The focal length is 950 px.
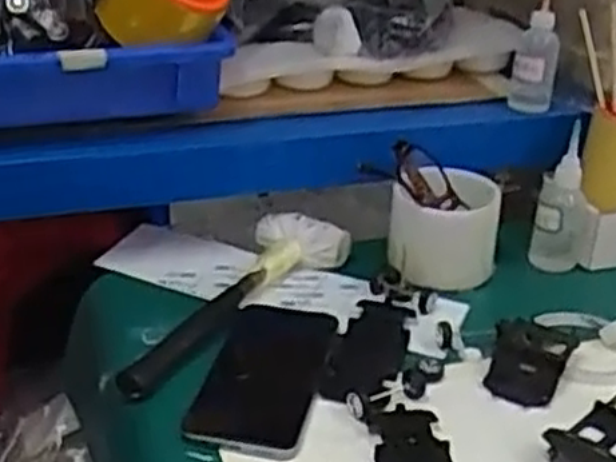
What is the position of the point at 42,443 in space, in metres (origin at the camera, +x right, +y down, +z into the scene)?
(-0.240, 0.192, 0.849)

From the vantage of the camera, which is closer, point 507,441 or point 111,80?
point 507,441

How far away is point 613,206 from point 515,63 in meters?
0.160

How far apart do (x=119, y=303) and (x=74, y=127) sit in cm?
14.6

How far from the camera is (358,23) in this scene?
89.4cm

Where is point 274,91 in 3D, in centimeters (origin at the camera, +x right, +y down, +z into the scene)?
(-3.0, -12.6, 85.1)

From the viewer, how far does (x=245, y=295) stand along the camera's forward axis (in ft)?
2.421

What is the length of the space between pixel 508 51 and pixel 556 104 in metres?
0.069

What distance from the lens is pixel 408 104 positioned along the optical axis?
2.846ft

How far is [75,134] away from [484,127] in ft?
1.205

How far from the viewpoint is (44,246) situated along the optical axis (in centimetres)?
90.2

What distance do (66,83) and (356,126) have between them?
25.3 centimetres

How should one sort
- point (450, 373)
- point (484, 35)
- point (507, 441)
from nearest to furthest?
point (507, 441)
point (450, 373)
point (484, 35)

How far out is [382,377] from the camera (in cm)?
65.4

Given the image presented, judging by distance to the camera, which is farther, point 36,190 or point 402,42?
point 402,42

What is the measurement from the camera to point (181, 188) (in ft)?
2.538

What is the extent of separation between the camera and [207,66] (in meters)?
0.757

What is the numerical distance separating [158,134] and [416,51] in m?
0.267

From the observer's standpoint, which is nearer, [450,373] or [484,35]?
[450,373]

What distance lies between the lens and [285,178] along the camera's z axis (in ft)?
2.652

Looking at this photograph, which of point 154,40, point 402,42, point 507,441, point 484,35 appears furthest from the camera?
point 484,35

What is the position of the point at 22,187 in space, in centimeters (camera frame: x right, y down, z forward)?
(-22.0, -3.3, 72.5)

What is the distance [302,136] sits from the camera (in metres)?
0.811
